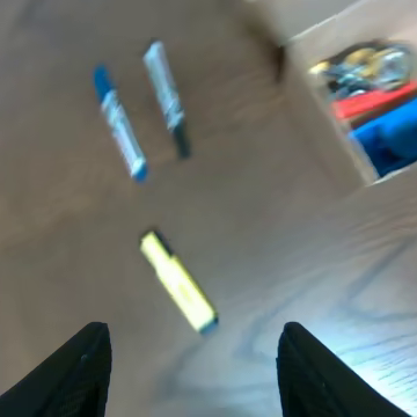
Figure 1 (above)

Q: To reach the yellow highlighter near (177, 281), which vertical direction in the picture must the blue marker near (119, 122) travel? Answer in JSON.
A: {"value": "down"}
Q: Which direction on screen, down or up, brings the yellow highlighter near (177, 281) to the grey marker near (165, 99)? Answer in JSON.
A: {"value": "up"}
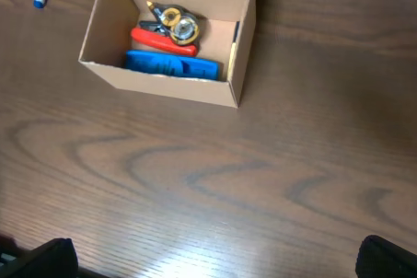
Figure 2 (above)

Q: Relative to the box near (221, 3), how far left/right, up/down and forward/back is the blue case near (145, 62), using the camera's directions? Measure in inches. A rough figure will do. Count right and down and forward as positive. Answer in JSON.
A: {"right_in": -4, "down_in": 3, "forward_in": 1}
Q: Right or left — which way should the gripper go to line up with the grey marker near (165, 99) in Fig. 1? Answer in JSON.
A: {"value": "left"}
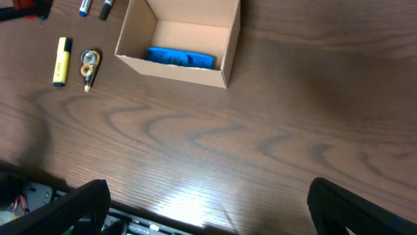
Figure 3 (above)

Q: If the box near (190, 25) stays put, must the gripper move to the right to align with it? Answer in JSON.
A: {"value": false}
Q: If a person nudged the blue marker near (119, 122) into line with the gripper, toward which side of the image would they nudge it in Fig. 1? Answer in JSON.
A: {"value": "right"}
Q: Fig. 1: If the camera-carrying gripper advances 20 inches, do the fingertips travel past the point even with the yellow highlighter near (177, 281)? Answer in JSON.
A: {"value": true}
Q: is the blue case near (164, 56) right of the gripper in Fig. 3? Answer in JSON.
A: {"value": false}
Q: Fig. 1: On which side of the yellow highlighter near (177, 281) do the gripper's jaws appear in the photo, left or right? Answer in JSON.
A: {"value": "right"}
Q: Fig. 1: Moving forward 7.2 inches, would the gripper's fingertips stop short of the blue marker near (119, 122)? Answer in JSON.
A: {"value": true}
